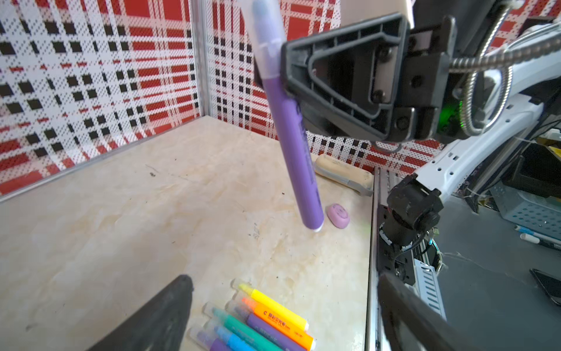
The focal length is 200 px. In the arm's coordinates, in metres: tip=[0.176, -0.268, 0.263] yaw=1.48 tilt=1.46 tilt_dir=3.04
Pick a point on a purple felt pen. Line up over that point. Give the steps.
Purple felt pen: at (260, 11)
Going straight down, the gripper lands: below the image
Offset right in the image ≈ -0.020 m
Offset up in the image ≈ 0.044 m
Image right, in the arm's axes = (cos(yaw), sin(yaw)) = (cos(1.48), sin(1.48)) = (0.091, 0.996)
Image up, in the arm's axes = (-sin(yaw), cos(yaw)) = (-0.996, 0.091)
Move = offset right · image right + offset up · image up = -0.020 · (0.091, 0.996) + 0.044 · (-0.996, 0.091) = (-0.046, -0.016) m
New position = tip + move = (0.176, -0.268) + (-0.046, -0.016) = (0.130, -0.284) m
Length of the move = √((-0.046)² + (-0.016)²) = 0.049 m
Lined up before the move (within 0.02 m)? 0.049 ≥ 0.02, so no
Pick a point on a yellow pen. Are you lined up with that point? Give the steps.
Yellow pen: at (240, 285)
Going straight down, the gripper lands: below the image
Offset right in the image ≈ -0.047 m
Offset up in the image ≈ 0.128 m
Image right, in the arm's axes = (cos(yaw), sin(yaw)) = (cos(1.48), sin(1.48)) = (0.091, 0.996)
Image up, in the arm's axes = (-sin(yaw), cos(yaw)) = (-0.996, 0.091)
Move = offset right · image right + offset up · image up = -0.047 · (0.091, 0.996) + 0.128 · (-0.996, 0.091) = (-0.132, -0.035) m
New position = tip + move = (0.176, -0.268) + (-0.132, -0.035) = (0.044, -0.303) m
Length of the move = √((-0.132)² + (-0.035)²) = 0.137 m
Lined up (within 0.02 m)? 0.137 ≥ 0.02, so no
